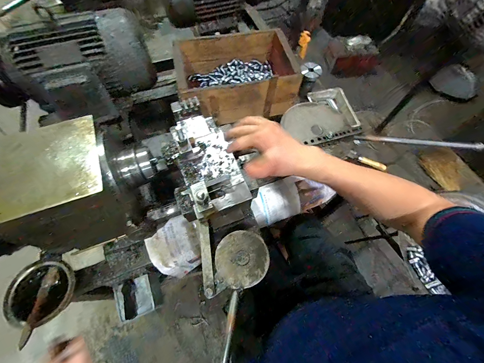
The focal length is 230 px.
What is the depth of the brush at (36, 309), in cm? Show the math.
Edges: (57, 268), (18, 347)
Actual span across the view ≈ 18.9 cm
Span in pixels = sqrt((57 - 18)^2 + (347 - 268)^2) = 88 px
Depth = focal length * actual span / span in pixels = 230 * 18.9 / 88 = 49.4 cm
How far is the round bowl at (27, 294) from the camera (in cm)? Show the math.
Edges: (4, 295), (73, 294)
Actual span across the view ≈ 15.3 cm
Span in pixels = sqrt((73 - 4)^2 + (295 - 294)^2) = 69 px
Depth = focal length * actual span / span in pixels = 230 * 15.3 / 69 = 51.0 cm
